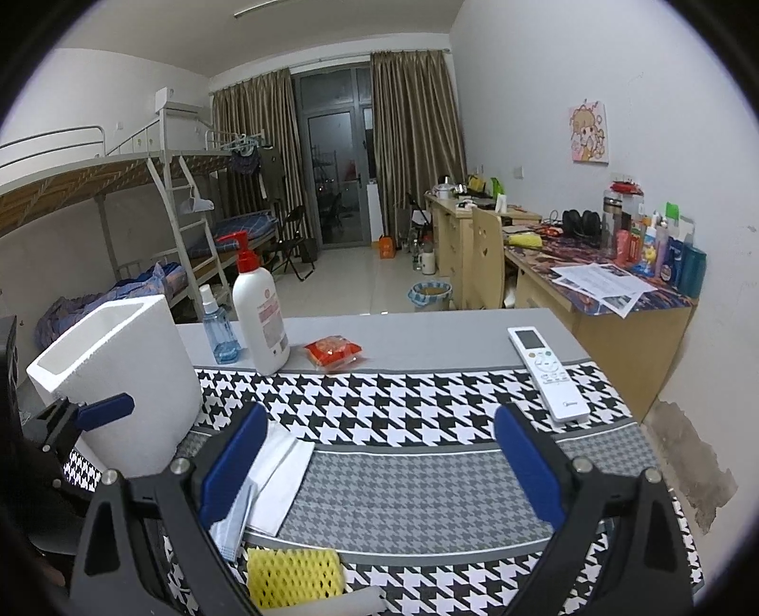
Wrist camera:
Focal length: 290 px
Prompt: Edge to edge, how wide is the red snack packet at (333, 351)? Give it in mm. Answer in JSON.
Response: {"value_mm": 63}

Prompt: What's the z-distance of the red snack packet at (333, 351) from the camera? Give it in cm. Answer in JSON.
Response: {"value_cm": 38.6}

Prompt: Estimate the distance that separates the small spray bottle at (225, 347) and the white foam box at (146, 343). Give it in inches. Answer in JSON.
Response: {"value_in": 7.3}

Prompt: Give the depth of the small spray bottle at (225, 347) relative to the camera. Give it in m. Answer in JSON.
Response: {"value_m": 0.416}

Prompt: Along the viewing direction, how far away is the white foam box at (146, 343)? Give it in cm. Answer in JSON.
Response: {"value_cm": 23.1}

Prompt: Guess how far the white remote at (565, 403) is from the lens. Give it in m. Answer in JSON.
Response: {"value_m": 0.266}

